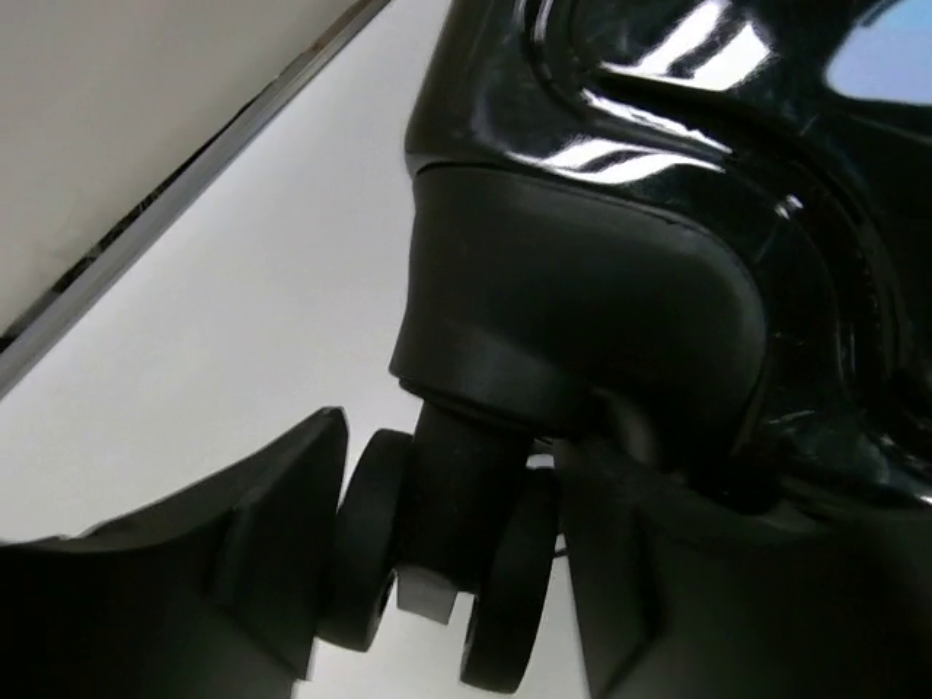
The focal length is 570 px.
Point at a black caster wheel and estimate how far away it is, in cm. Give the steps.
Position in the image: (360, 578)
Edge pixels: (348, 649), (385, 429)
Span in pixels = √((385 - 348)² + (649 - 429)²) = 223 px
Actual span ≈ 5.0 cm
Distance = focal length · actual span / span in pixels = 570 · 5.0 / 223 = 12.8 cm
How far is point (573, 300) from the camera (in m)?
0.108
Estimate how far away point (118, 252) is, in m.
0.367
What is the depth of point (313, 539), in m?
0.119
